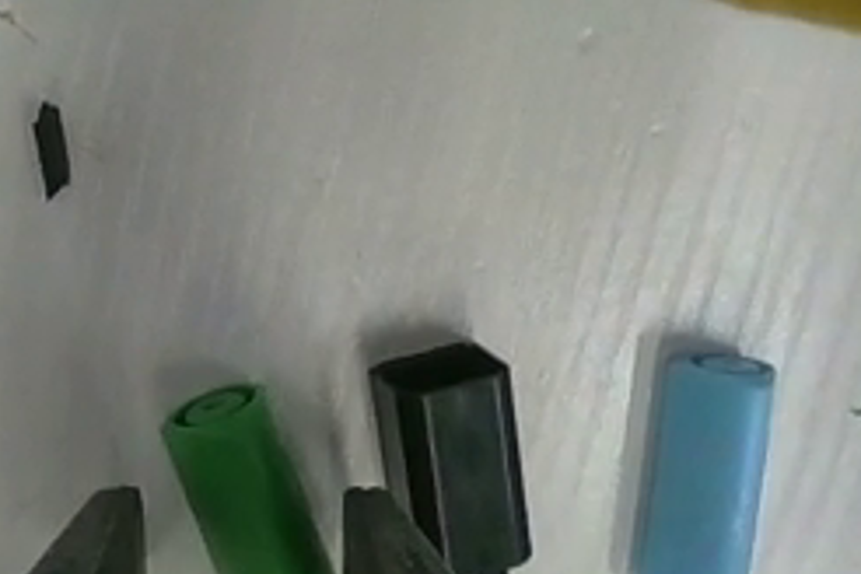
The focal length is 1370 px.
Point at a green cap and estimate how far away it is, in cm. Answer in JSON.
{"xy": [246, 495], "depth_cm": 14.5}
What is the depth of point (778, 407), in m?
0.166
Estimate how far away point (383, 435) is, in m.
0.153
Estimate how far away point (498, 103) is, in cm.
14.8
